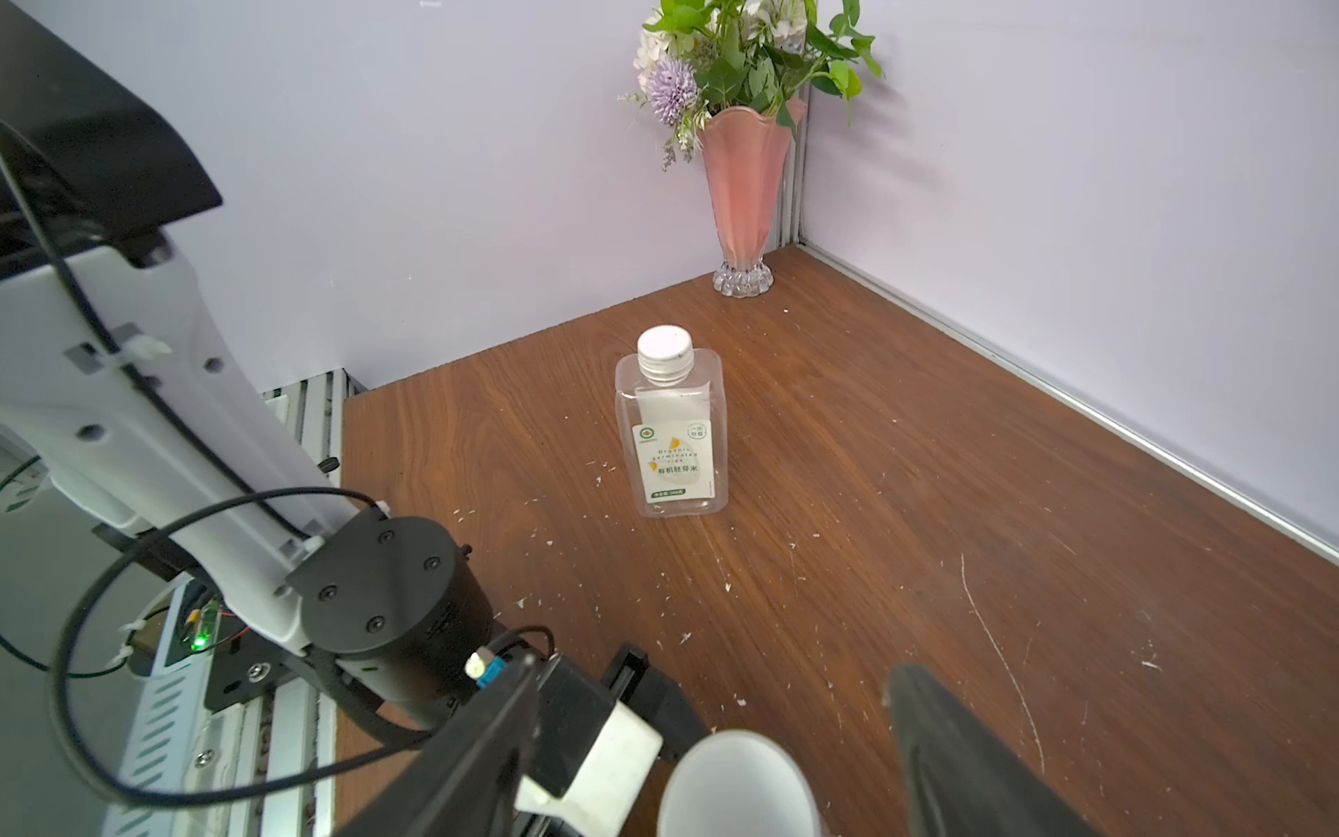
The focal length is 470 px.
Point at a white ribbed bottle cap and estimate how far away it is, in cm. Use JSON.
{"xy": [662, 344], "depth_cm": 34.0}
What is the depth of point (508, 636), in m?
0.227
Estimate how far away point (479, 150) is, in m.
0.551
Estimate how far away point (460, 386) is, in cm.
60.2
